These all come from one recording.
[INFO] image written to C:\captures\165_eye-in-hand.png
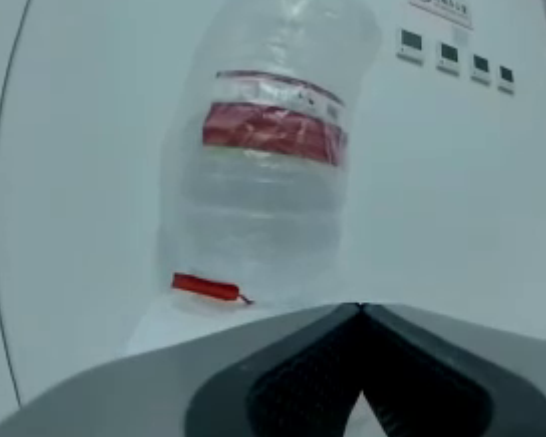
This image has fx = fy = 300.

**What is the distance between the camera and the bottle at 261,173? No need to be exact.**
37 centimeters.

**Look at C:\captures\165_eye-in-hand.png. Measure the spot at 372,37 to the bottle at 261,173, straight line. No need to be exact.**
31 centimeters.

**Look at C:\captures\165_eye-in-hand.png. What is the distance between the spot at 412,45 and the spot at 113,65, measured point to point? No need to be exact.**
76 centimeters.

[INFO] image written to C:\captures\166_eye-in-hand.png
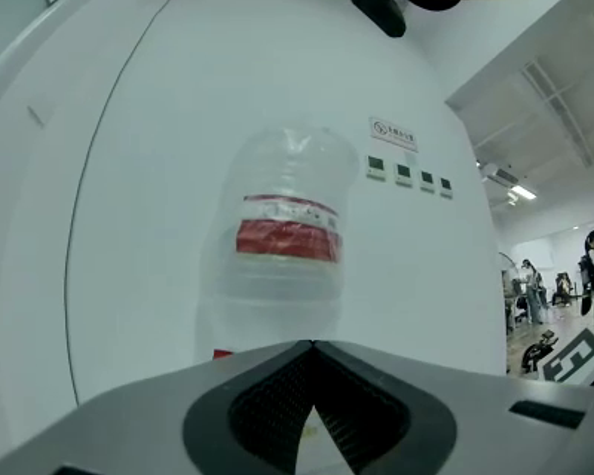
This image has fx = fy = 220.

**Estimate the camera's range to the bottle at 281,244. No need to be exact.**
36 centimeters.

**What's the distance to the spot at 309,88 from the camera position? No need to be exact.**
84 centimeters.

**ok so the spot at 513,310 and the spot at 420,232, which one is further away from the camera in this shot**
The spot at 513,310.

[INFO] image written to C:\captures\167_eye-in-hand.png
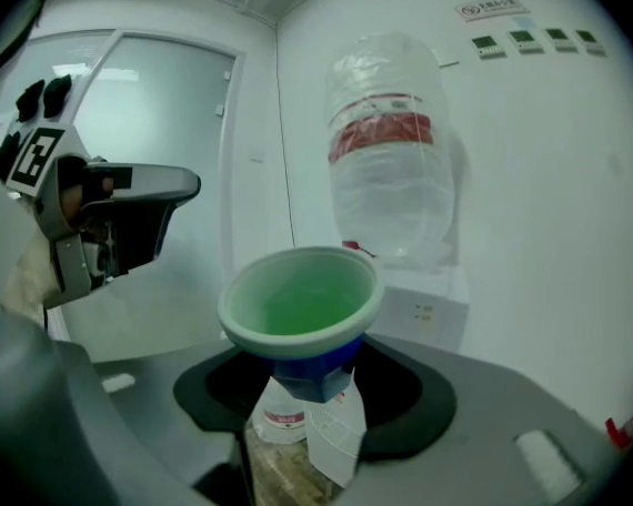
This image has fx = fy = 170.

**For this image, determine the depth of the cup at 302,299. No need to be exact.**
11 centimeters.

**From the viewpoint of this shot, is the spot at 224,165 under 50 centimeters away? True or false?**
False.

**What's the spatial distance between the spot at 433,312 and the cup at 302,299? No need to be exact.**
20 centimeters.

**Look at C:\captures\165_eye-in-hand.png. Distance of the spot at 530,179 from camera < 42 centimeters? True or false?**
False.

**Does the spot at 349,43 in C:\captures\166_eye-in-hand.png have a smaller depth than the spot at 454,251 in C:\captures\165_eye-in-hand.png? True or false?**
False.

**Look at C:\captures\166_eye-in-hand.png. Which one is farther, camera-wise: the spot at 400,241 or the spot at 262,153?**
The spot at 400,241.

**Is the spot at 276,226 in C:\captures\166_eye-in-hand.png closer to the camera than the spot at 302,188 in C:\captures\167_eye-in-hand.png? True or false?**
True.

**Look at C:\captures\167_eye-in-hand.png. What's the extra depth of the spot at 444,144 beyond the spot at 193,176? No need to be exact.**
11 centimeters.

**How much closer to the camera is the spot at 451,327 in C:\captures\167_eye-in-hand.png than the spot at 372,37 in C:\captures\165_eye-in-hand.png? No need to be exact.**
25 centimeters.

